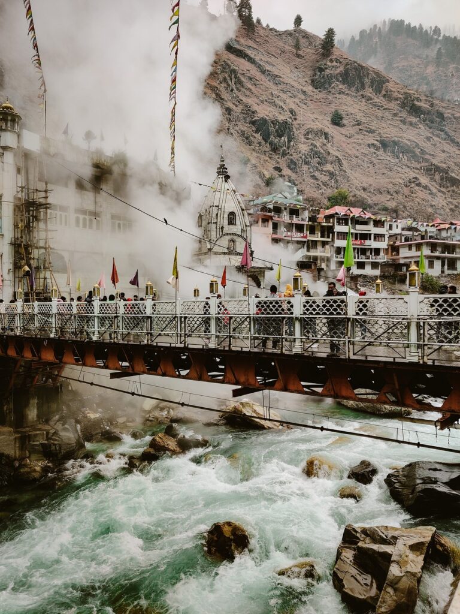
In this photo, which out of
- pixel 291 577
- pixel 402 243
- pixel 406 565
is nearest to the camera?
pixel 406 565

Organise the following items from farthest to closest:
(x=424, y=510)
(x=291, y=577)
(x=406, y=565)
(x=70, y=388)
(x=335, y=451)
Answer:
(x=70, y=388)
(x=335, y=451)
(x=424, y=510)
(x=291, y=577)
(x=406, y=565)

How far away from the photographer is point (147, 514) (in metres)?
16.2

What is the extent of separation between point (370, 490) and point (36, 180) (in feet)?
115

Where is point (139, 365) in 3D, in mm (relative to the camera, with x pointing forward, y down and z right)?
(13781, 2080, -3210)

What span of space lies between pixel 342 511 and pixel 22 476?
49.1 ft

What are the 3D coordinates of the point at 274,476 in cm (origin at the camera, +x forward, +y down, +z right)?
(1852, 810, 211)

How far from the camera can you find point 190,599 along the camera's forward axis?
452 inches

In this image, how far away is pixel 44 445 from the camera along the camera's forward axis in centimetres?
2078

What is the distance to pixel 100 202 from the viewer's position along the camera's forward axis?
41.9 meters

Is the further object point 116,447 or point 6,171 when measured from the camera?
point 6,171

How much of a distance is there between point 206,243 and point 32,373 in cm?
3164

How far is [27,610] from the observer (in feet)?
37.6

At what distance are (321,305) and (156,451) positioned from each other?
1529 cm

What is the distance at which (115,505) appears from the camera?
16766 mm

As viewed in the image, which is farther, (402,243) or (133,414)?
(402,243)

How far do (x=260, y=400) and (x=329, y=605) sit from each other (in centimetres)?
2087

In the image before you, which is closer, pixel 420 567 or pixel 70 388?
pixel 420 567

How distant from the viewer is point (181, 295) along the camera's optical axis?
43.0 m

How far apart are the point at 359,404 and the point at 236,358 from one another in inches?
809

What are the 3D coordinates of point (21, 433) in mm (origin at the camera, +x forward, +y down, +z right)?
(20891, 6806, -11268)

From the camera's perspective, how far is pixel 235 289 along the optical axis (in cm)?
4797

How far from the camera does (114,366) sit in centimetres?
1450
